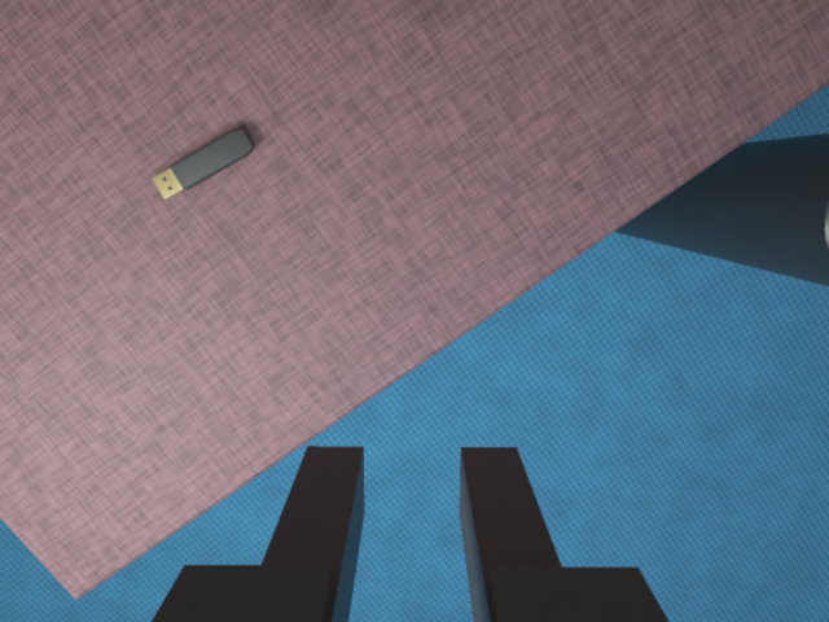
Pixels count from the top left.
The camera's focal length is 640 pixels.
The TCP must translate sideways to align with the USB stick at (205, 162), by 10.5 cm left.
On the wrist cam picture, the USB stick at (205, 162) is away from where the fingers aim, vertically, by 7.5 cm up.
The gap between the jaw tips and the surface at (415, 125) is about 22.6 cm.
